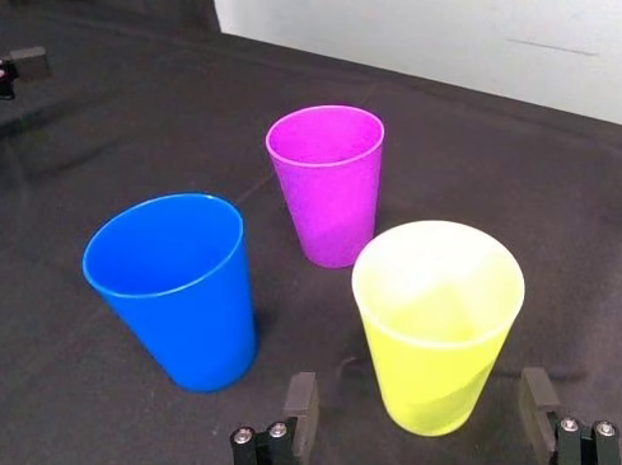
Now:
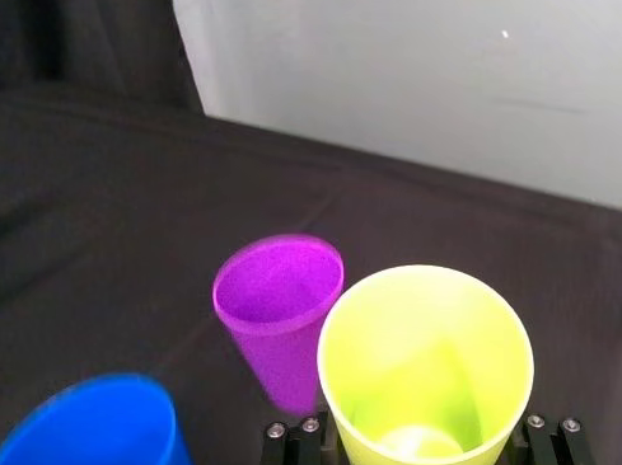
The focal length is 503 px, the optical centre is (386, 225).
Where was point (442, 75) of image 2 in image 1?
[460, 15]
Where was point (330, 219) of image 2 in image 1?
hidden
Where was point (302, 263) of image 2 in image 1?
[343, 129]
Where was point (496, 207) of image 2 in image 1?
[513, 119]
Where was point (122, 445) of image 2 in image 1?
[185, 263]
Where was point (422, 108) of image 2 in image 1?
[439, 49]
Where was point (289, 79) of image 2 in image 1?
[307, 16]
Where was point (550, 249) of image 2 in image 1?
[562, 154]
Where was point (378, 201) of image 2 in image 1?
[401, 110]
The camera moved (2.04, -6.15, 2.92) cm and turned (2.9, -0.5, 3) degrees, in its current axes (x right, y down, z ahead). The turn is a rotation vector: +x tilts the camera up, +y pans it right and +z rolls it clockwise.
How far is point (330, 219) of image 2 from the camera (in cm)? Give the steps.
In image 1: hidden, so can't triangulate
Estimated depth ≈ 41.8 cm
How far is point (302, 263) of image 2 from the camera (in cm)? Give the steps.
In image 1: (343, 129)
Lens distortion: small
Corrected for the turn = (343, 129) rotated by (-2.9, 0.5, -3) degrees = (343, 157)
Parallax in y = 157 − 263 = -106 px
Pixels from centre = 157 − 225 = -68 px
Depth = (focal length × move down − pixels from centre × move ahead) / parallax = (503 × (-6.15) − (-68) × 2.92) / (-106) = (-3093.45 − (-198.56)) / (-106) = -2894.89 / (-106) = 27.3 cm
